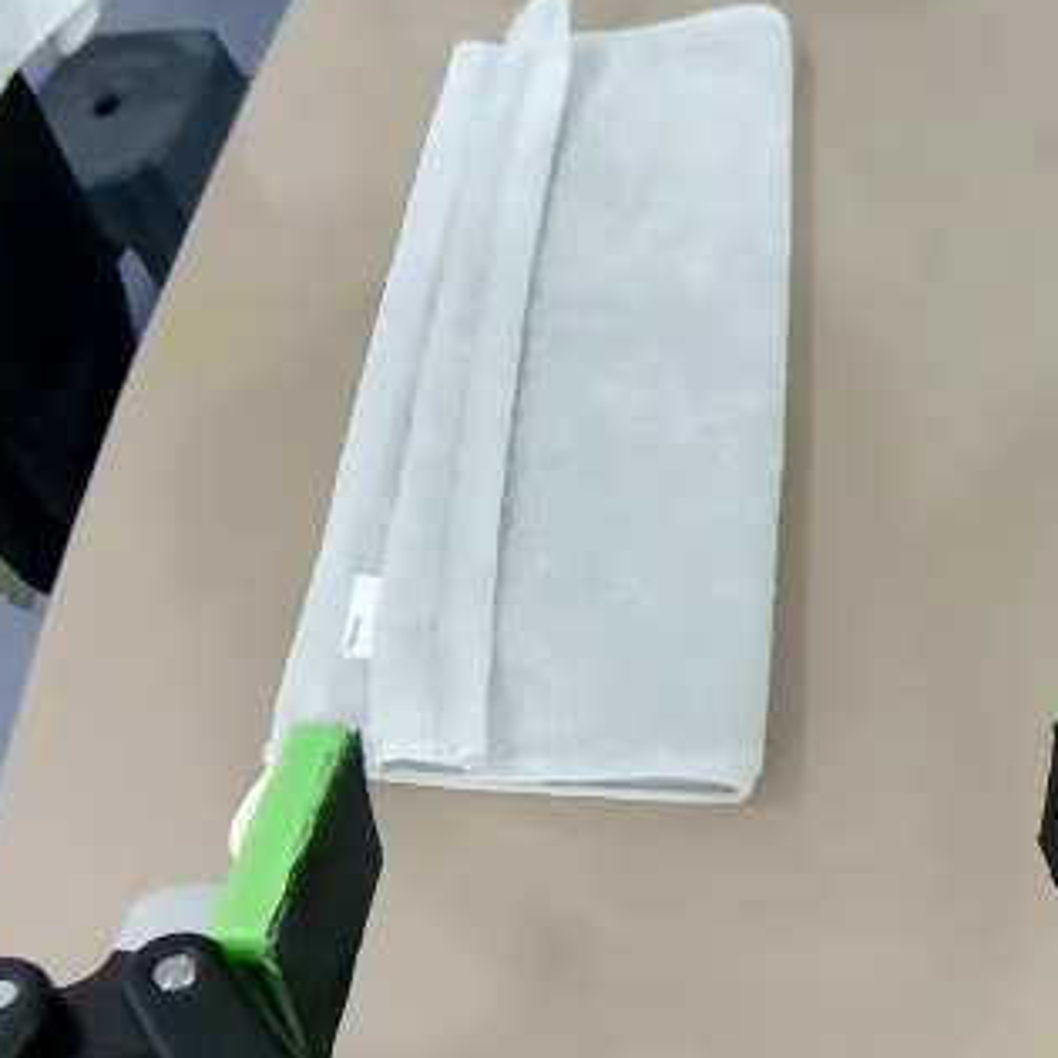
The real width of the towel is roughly 0.163 m.
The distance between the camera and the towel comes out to 0.403 m.
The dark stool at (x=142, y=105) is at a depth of 1.295 m.
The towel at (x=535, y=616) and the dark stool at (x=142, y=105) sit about 1.161 m from each other.
